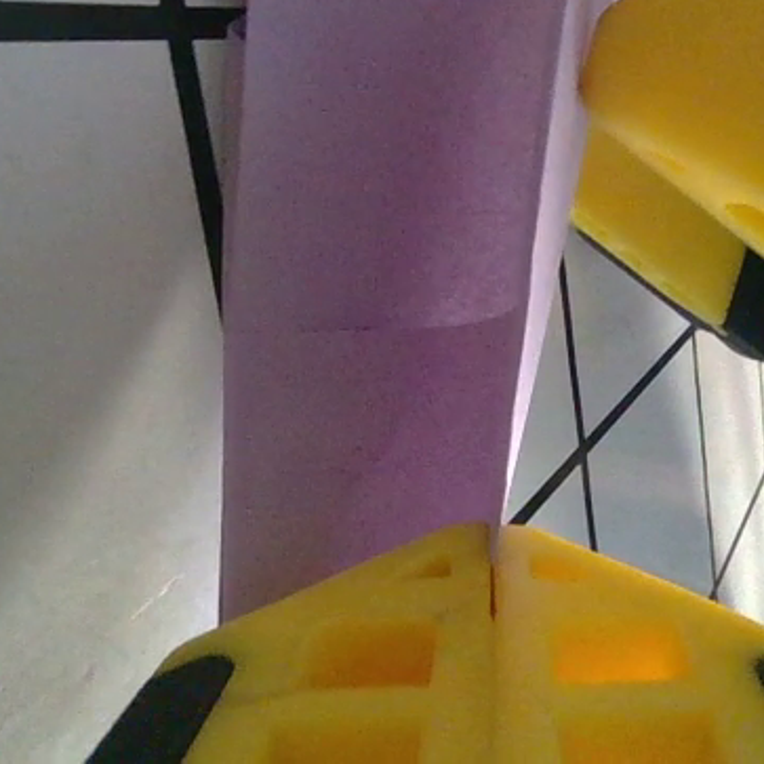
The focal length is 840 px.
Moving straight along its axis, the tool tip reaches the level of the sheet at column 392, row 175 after 3.9 cm.
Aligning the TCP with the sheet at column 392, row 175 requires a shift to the left.
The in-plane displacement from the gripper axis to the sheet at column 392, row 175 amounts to 1.2 cm left and 3.2 cm up.
